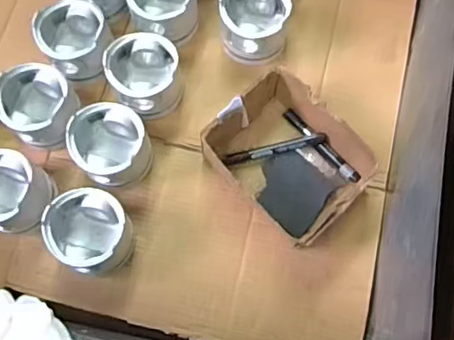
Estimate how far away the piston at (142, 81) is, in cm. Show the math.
Edge pixels: (145, 32), (145, 119)
Real size ≈ 13.0 cm
Size in the image = 119 - 32 = 87 px
Focal length ≈ 550 px
Distance = focal length × real size / size in the image = 550 × 13.0 / 87 = 82.2 cm
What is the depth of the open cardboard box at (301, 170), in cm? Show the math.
Edge pixels: (231, 100), (348, 209)
Real size ≈ 22.6 cm
Size in the image = √((348 - 231)² + (209 - 100)²) = 160 px
Distance = focal length × real size / size in the image = 550 × 22.6 / 160 = 77.7 cm
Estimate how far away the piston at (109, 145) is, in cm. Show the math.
Edge pixels: (66, 145), (151, 145)
Real size ≈ 12.1 cm
Size in the image = 151 - 66 = 85 px
Distance = focal length × real size / size in the image = 550 × 12.1 / 85 = 78.3 cm
